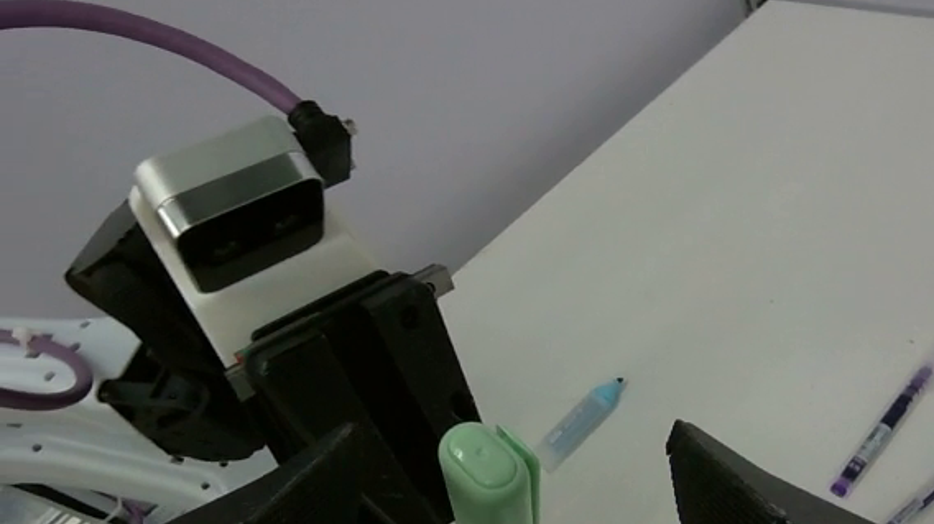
- If someone said the pale green marker at (490, 472) is nearer the camera than the blue marker at (601, 399), would they be right or wrong?
- right
- If the pale green marker at (490, 472) were moved to exactly where the blue marker at (601, 399) is, would it look smaller in the photo?
- yes
